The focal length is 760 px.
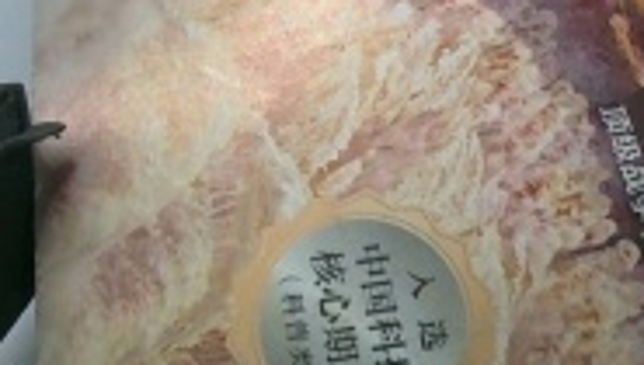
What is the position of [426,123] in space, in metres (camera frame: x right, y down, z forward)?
(0.012, -0.007, 0.088)

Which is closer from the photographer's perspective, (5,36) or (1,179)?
(1,179)

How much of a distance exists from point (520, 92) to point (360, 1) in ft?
0.076

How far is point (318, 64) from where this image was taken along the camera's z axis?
0.091m

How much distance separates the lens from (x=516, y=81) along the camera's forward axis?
90 millimetres

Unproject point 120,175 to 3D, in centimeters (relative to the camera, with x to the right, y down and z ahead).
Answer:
(-2.2, -0.1, 8.6)

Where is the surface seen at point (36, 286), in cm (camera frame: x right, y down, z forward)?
(-3.0, 1.1, 8.2)

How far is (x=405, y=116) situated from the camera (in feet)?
0.289

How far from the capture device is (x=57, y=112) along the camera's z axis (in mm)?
89

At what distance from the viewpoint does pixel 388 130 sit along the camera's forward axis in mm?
88

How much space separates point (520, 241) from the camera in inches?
3.27

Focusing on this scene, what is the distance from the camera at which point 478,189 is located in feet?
0.279

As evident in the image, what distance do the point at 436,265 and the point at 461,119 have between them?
1.8 cm

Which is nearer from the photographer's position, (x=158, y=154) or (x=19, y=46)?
(x=158, y=154)

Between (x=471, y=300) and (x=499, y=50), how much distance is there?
0.032 metres

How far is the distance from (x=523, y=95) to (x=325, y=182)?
0.087 ft

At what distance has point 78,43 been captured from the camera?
92 mm

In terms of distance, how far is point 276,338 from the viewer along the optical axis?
79mm

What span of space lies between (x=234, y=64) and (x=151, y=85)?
10 mm
